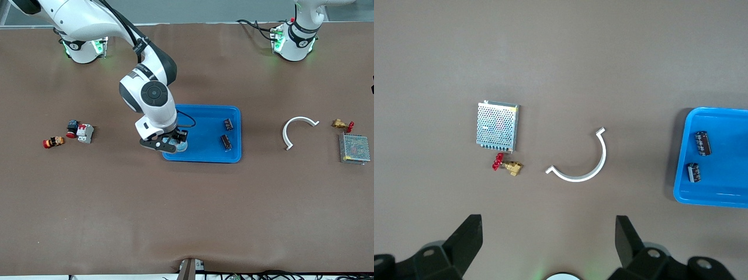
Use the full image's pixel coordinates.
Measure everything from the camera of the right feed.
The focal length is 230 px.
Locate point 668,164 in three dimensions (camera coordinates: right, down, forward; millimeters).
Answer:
(294, 62, 629)

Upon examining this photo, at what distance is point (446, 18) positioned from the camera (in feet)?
1.896

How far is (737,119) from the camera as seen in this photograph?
0.594m

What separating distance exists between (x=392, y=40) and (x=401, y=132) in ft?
0.812

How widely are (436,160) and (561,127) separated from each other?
1.234 ft

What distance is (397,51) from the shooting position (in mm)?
599

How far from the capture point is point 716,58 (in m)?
0.568

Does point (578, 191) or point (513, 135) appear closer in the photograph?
point (513, 135)

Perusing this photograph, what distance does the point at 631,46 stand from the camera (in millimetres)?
571

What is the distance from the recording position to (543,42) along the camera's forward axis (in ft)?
1.900

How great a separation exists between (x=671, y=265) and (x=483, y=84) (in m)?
0.608

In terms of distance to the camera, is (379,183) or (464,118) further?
(379,183)

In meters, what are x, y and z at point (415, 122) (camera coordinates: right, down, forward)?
(-0.417, -0.056, 0.637)

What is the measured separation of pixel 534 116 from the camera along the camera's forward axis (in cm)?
61.9

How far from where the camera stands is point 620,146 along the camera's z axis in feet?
2.048

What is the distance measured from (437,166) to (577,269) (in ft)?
1.743

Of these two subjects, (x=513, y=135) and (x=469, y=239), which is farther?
(x=513, y=135)
